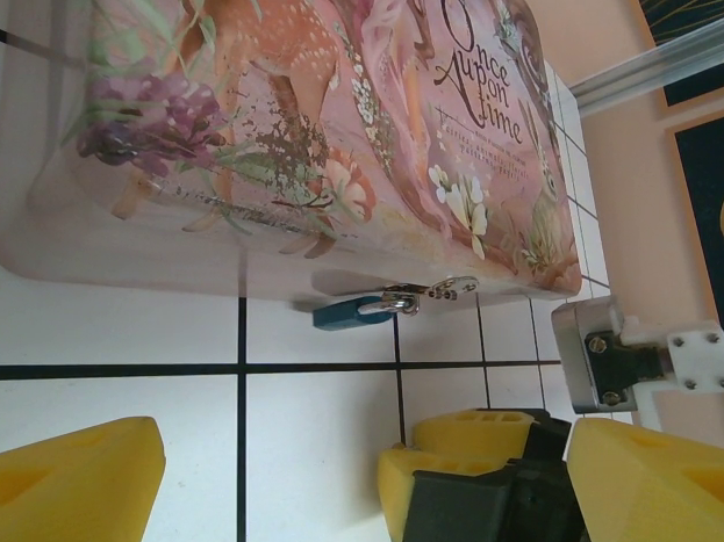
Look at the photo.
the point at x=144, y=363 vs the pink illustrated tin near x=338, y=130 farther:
point at x=144, y=363
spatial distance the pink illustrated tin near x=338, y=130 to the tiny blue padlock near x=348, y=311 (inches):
3.5
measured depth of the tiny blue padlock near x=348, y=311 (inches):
7.3
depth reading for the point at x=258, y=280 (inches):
5.7
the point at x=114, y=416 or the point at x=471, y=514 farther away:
point at x=471, y=514
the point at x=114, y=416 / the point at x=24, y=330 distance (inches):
1.4
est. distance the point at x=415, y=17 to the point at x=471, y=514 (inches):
7.1
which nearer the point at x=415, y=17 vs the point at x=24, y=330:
point at x=24, y=330
